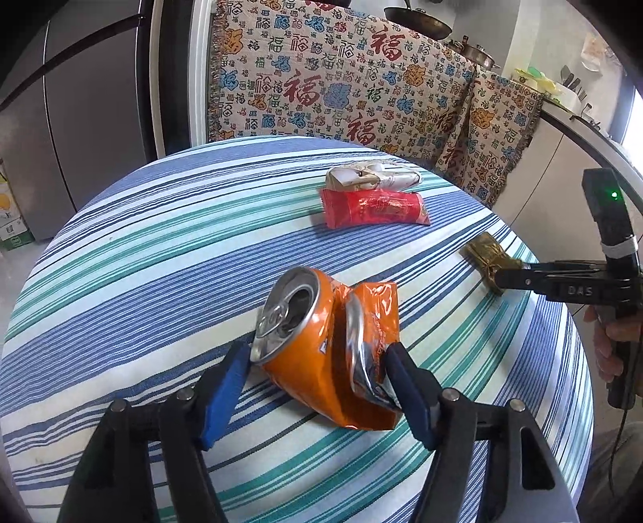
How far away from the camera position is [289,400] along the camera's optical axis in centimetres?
11.4

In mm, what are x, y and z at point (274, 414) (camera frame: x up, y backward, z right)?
(-69, -108, -22)

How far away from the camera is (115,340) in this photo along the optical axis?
10.9 centimetres

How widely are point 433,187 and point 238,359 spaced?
13.85 inches

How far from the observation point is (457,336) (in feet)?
0.517

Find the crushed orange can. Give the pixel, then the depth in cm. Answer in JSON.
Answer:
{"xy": [326, 346], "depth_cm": 9.2}

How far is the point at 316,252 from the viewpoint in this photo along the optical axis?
0.185 m

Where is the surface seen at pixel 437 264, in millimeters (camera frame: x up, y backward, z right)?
(11, -205, 109)

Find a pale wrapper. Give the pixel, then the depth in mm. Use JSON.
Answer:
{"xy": [372, 179], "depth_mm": 189}

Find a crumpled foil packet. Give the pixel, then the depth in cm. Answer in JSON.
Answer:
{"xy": [482, 256], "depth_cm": 21.0}

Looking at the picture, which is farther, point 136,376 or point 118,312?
point 118,312

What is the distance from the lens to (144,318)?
0.408 feet

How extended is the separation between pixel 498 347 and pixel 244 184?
0.922ft

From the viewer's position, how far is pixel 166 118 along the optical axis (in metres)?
0.515

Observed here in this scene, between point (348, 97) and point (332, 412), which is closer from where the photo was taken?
point (332, 412)

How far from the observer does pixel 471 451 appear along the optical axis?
0.043 metres

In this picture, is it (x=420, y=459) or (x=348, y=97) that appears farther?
(x=348, y=97)

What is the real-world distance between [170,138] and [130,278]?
2.252 ft

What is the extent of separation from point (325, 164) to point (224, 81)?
0.575m

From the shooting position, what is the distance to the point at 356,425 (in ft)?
0.317

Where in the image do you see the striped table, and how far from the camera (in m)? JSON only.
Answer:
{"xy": [161, 250], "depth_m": 0.160}
